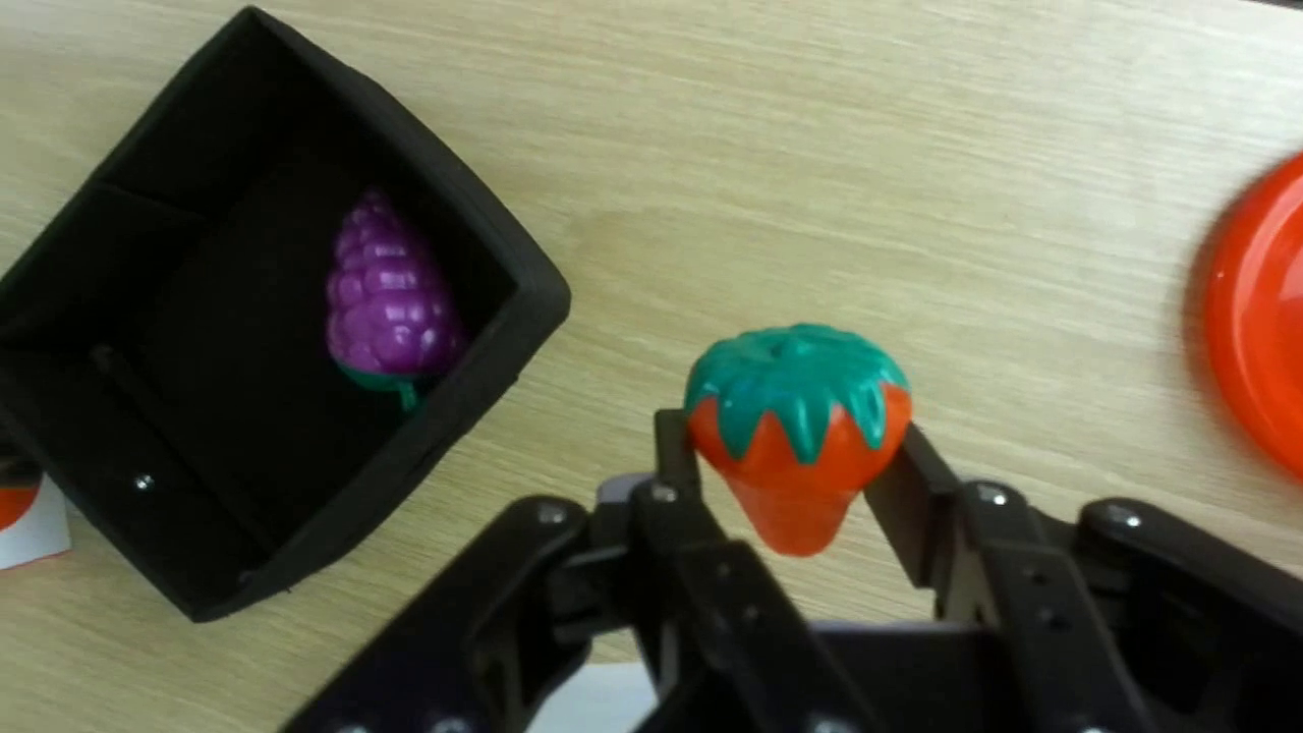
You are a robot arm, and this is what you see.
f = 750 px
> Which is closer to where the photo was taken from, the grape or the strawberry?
strawberry
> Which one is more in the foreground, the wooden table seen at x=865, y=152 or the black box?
black box
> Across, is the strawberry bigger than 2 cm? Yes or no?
Yes
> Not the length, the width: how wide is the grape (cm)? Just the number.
4.3
